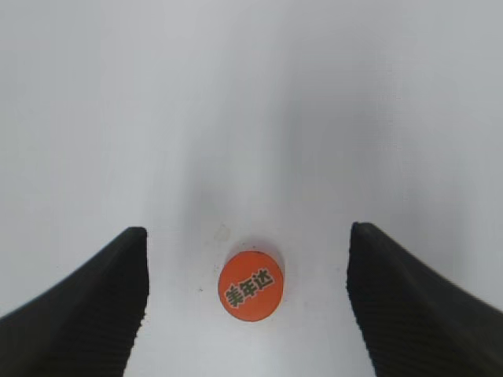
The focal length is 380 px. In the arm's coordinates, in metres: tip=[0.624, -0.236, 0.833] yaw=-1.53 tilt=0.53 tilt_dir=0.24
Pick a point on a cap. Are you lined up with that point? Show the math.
Cap: pixel (250, 285)
Spot straight below the gripper: (260, 240)
Gap right in the picture ≈ -0.004 m
Gap up in the picture ≈ -0.017 m
Picture right, in the arm's axes = (cos(yaw), sin(yaw)) = (cos(-1.53), sin(-1.53)) = (0.041, -0.999)
Picture up, in the arm's axes = (-sin(yaw), cos(yaw)) = (0.999, 0.041)
Move = gap right × picture right + gap up × picture up = -0.004 × (0.041, -0.999) + (-0.017) × (0.999, 0.041) = (-0.017, 0.003) m
Target = tip + move = (0.624, -0.236) + (-0.017, 0.003) = (0.607, -0.233) m
Length of the move = √((-0.017)² + 0.003²) = 0.017 m
Lined up (within 0.02 m)? 0.017 < 0.02, so yes
